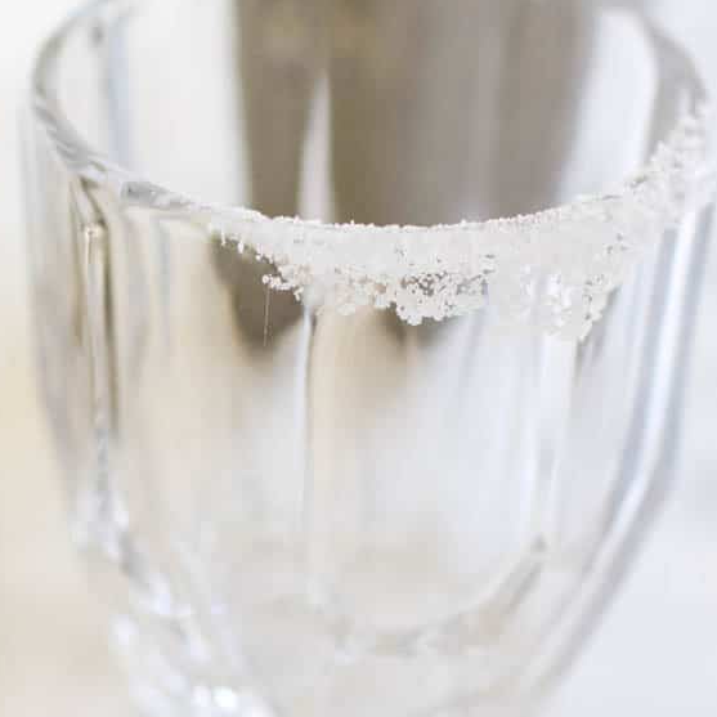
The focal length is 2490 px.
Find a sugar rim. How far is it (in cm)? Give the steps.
Location: (447, 254)
Endpoints: (35, 115), (707, 202)
Apparent size = √((707 - 35)² + (202 - 115)²) = 678 px
Physical size ≈ 7.5 cm
Distance = focal length × physical size / apparent size = 2490 × 7.5 / 678 = 27.5 cm
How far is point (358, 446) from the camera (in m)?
0.294
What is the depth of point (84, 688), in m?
0.340
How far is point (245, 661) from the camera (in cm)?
31.3
